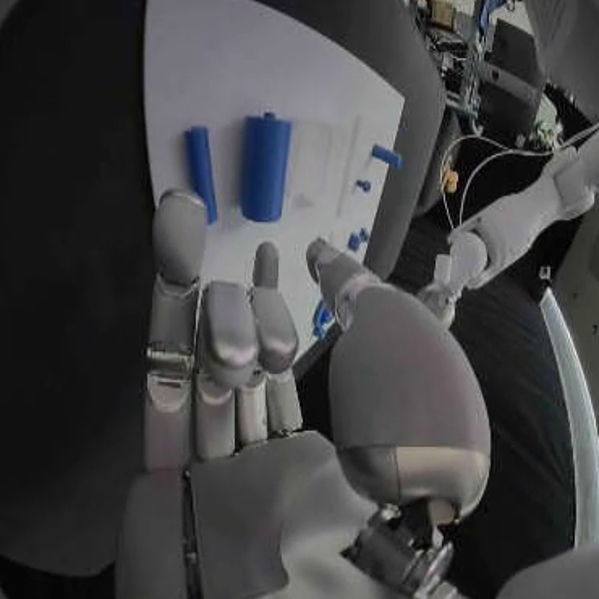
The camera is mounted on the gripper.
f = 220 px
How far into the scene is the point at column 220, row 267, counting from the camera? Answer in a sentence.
The point at column 220, row 267 lies at roughly 17.8 centimeters from the camera.
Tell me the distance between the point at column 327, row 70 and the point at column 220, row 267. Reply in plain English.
Straight-line distance, the point at column 327, row 70 to the point at column 220, row 267: 17.9 centimeters.
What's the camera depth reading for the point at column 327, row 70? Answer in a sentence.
The camera is separated from the point at column 327, row 70 by 16.4 centimeters.
